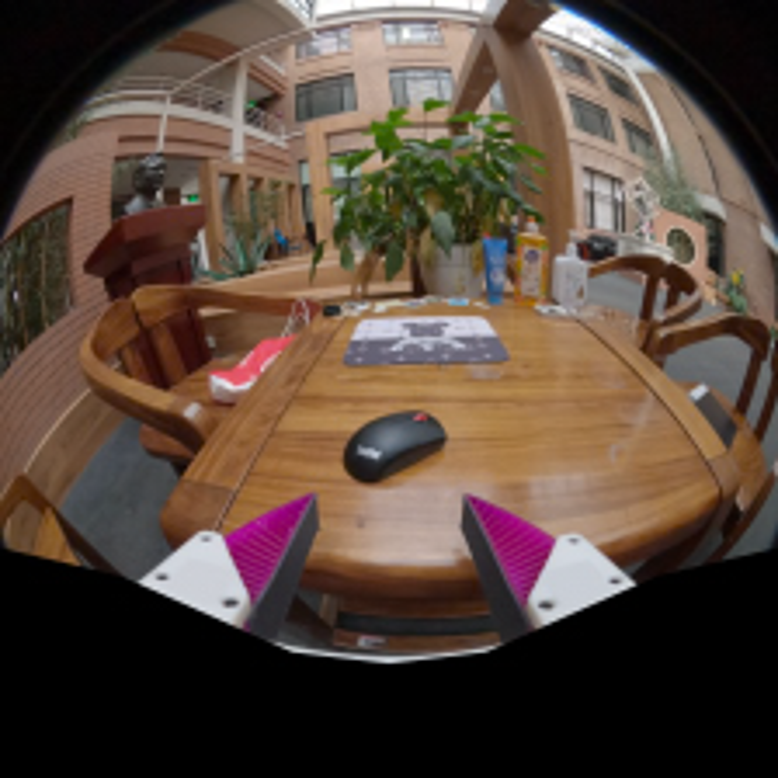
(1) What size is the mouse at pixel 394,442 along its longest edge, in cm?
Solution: 9.3
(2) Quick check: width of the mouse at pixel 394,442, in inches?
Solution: 2.0
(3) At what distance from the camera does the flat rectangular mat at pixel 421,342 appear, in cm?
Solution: 49.8
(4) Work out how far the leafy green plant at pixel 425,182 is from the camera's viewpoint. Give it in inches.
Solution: 35.8
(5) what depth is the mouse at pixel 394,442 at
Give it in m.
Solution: 0.259
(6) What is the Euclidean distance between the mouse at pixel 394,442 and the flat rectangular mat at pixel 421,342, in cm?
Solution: 27.3
